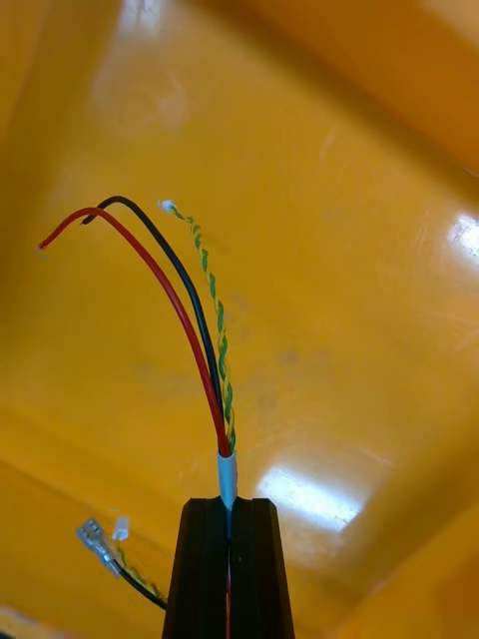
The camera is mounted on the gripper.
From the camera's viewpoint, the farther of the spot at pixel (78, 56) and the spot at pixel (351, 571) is the spot at pixel (351, 571).
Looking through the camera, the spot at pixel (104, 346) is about 8.0 inches away.
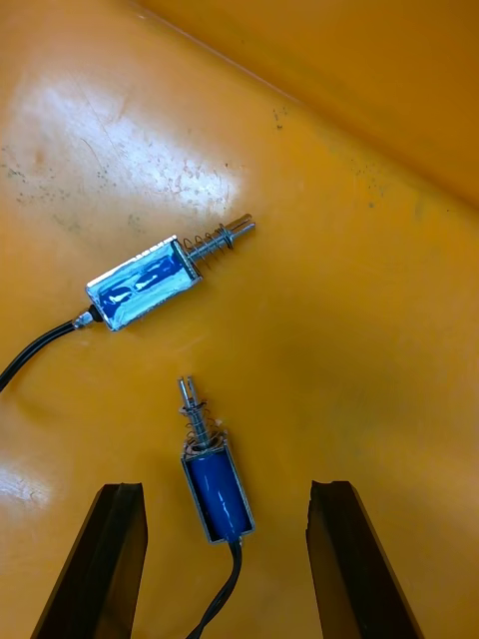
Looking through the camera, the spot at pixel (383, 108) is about 4.2 inches away.
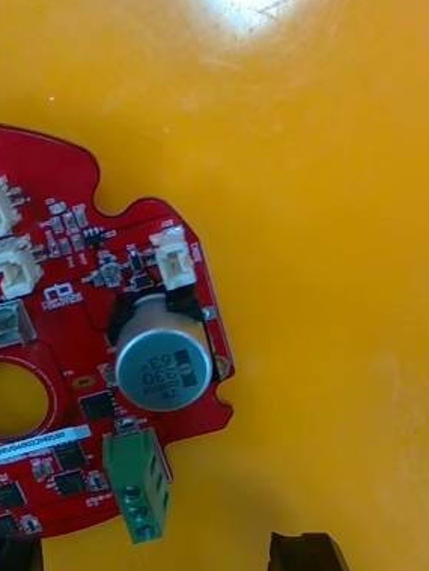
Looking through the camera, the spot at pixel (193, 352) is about 3.8 inches away.
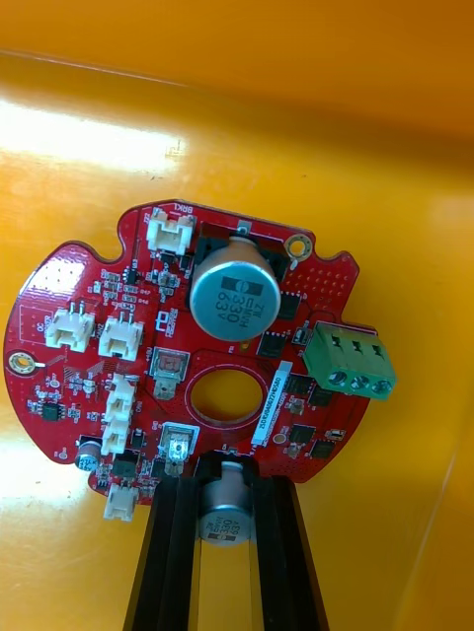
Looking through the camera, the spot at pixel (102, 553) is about 4.8 inches away.
